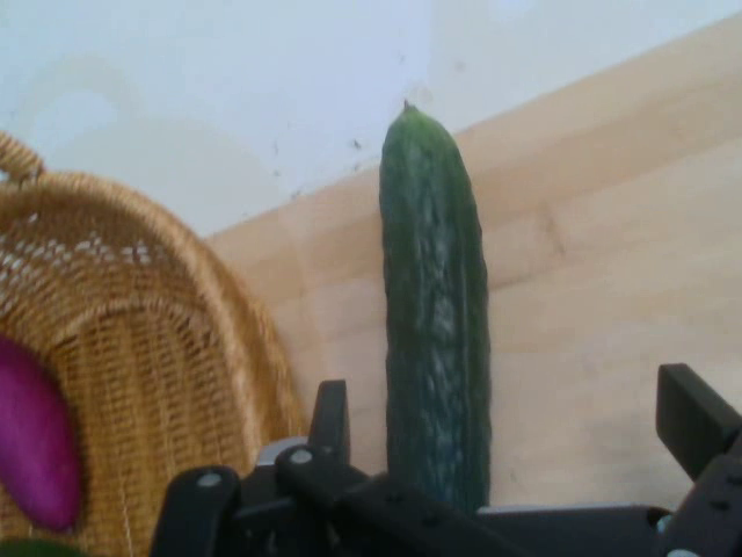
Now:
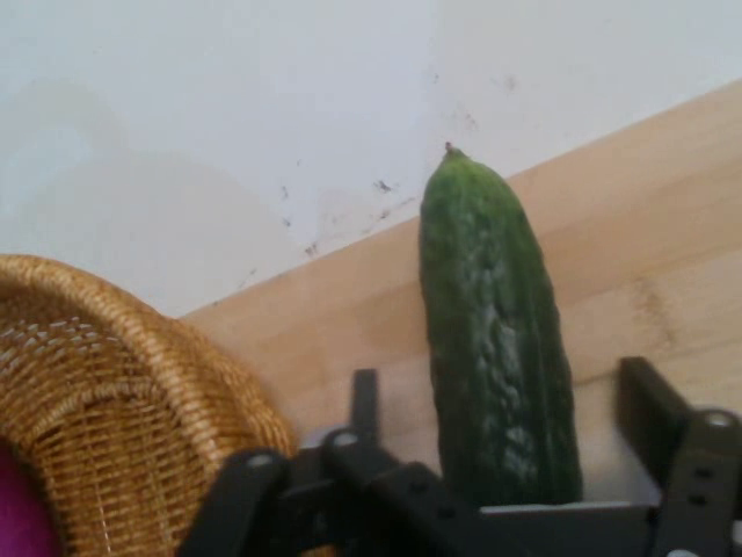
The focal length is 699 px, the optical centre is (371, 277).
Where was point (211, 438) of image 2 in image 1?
[219, 295]
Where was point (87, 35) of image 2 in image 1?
[110, 20]
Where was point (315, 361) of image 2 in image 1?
[295, 278]
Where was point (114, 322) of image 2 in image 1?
[145, 216]
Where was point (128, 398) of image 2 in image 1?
[137, 310]
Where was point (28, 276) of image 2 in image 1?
[75, 186]
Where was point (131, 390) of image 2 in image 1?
[141, 303]
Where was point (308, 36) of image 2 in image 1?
[299, 25]
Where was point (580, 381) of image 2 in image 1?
[496, 284]
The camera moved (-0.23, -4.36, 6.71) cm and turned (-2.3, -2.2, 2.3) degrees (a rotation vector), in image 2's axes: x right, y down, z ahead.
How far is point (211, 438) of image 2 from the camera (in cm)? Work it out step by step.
Match in image 1: (219, 295)
Lens distortion: small
With the camera's turn undone = (219, 295) rotated by (2.3, 2.2, -2.3) degrees = (247, 272)
Shift in y = 272 - 438 = -166 px
Pixels from centre = 272 - 277 = -5 px
Depth = (focal length * move down - pixels from centre * move ahead) / shift = (699 * (-4.36) - (-5) * 6.71) / (-166) = (-3047.64 - (-33.55)) / (-166) = -3014.09 / (-166) = 18.2 cm
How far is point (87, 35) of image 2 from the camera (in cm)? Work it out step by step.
Match in image 1: (110, 20)
Lens distortion: small
With the camera's turn undone = (110, 20) rotated by (2.3, 2.2, -2.3) degrees = (126, 2)
Shift in x = 126 - 87 = 39 px
Pixels from centre = 126 - 371 = -245 px
Depth = (focal length * move right - pixels from centre * move ahead) / shift = (699 * (-0.23) - (-245) * 6.71) / 39 = (-160.77 - (-1643.95)) / 39 = 1483.18 / 39 = 38.0 cm
